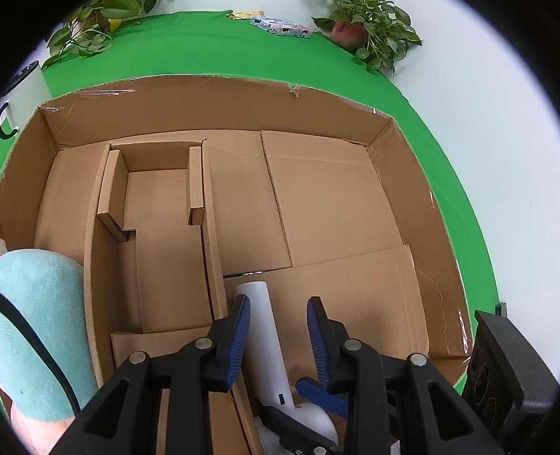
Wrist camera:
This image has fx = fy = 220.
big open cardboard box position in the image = [218, 97]
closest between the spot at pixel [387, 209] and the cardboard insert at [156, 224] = cardboard insert at [156, 224]
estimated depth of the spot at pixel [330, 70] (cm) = 46.3
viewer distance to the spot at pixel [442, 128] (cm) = 53.6
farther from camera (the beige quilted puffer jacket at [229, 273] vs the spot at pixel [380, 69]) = Can't see any beige quilted puffer jacket
